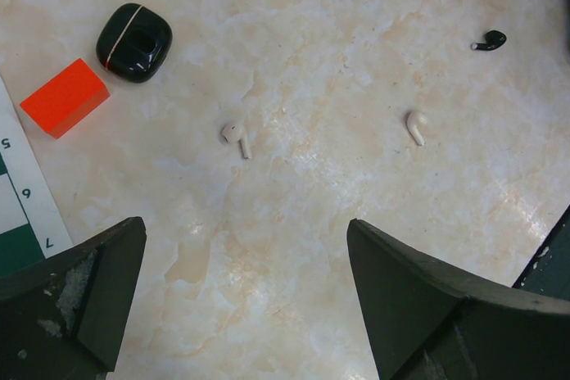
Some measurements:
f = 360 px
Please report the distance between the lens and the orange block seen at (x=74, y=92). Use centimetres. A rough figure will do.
around 23 cm
